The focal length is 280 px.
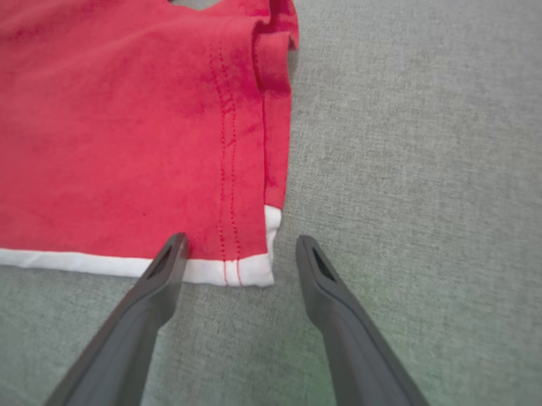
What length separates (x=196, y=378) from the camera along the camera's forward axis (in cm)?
9.8

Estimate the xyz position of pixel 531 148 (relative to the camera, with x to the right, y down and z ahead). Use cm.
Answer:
(10.5, -2.2, 11.8)

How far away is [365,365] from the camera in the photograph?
0.063 m

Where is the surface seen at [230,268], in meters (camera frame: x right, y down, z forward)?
(-0.016, 0.025, 0.106)

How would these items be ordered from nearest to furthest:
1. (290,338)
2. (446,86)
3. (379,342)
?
(379,342), (290,338), (446,86)

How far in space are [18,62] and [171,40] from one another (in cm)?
10.4

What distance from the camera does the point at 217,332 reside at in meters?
0.102

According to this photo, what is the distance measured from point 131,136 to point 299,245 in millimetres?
93

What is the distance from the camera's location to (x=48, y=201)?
4.78 inches

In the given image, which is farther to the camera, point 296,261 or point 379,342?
point 296,261

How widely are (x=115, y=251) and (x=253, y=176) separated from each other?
6.6 centimetres

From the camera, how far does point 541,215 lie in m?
0.107

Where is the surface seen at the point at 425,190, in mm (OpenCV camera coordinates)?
(59, -5, 113)

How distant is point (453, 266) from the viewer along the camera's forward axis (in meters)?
0.102

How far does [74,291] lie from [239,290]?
2.75 inches

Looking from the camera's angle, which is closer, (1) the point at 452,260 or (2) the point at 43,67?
(1) the point at 452,260

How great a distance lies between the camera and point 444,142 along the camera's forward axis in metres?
0.120

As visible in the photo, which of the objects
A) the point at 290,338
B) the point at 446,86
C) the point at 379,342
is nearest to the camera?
the point at 379,342

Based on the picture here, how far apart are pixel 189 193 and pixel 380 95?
0.320ft

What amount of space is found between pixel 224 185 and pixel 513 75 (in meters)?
0.144

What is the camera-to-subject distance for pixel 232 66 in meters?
0.112

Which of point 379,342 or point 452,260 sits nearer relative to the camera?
point 379,342

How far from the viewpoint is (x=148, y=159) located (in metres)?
0.123
